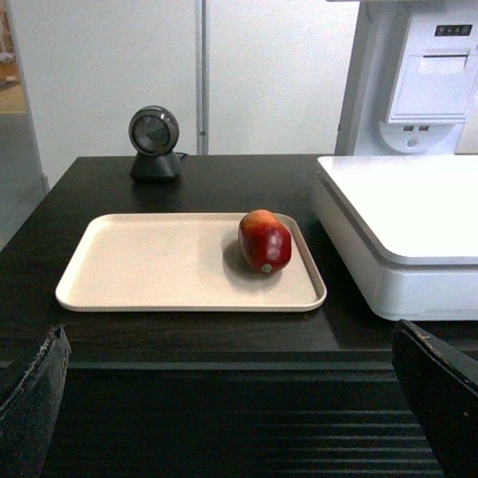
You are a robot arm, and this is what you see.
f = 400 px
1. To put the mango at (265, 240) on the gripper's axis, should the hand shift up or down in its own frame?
Down.
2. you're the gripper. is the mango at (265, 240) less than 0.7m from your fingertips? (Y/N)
Y.
